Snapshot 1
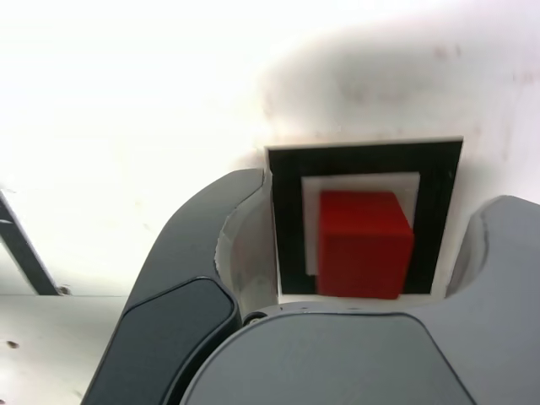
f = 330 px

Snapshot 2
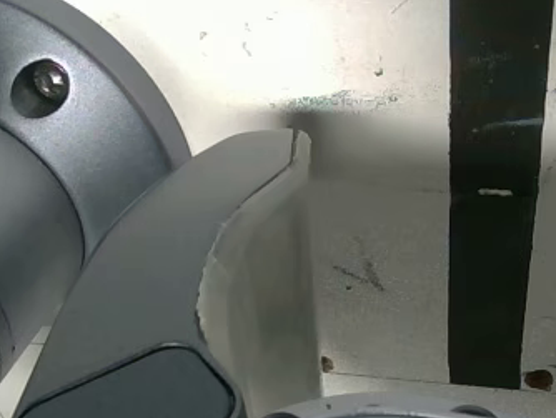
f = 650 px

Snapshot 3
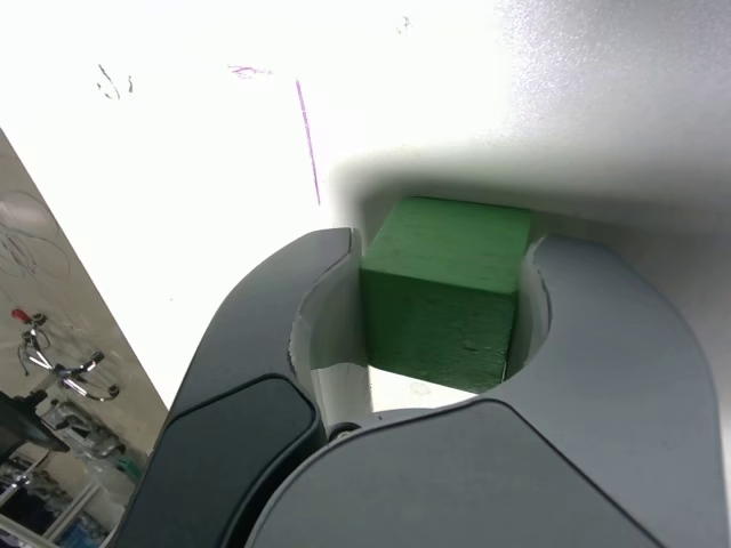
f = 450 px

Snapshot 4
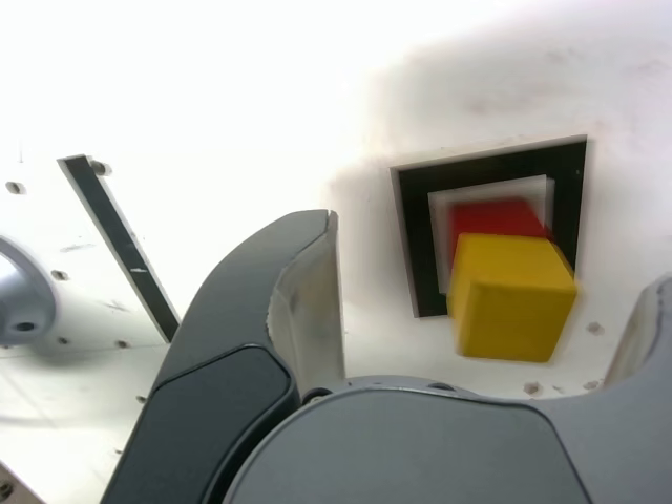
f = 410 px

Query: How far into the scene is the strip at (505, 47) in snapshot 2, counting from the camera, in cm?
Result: 13.1 centimetres.
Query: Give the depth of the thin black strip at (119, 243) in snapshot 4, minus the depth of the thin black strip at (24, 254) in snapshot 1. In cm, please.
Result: 3.8 centimetres.
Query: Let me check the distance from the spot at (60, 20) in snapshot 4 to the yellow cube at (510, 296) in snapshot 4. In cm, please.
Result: 24.5 centimetres.
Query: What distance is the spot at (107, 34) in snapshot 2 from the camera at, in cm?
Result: 14.9 centimetres.
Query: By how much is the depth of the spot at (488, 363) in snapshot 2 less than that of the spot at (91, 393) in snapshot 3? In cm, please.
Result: 243.2 centimetres.
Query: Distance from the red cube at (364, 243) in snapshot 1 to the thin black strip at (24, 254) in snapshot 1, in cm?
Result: 23.0 centimetres.
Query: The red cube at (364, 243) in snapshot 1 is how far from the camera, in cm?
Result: 15.0 centimetres.
